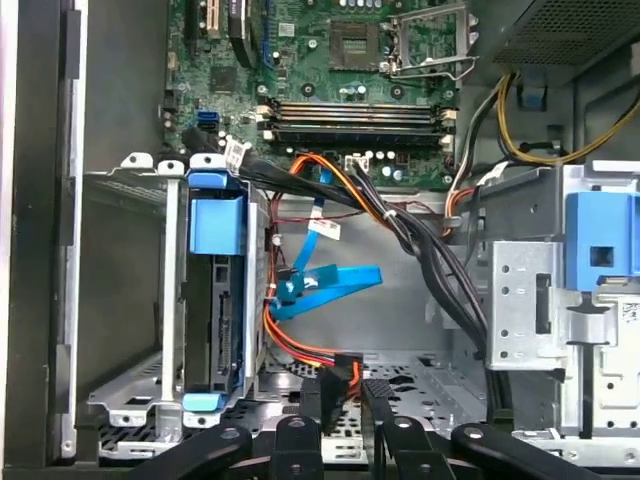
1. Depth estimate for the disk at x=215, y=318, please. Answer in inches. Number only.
7.6
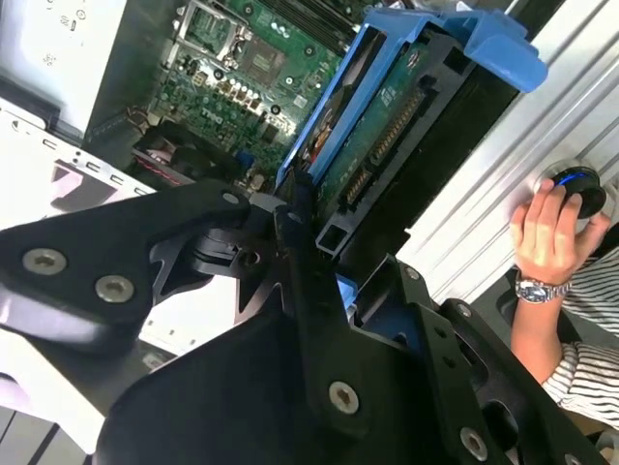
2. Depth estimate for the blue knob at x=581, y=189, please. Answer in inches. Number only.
17.7
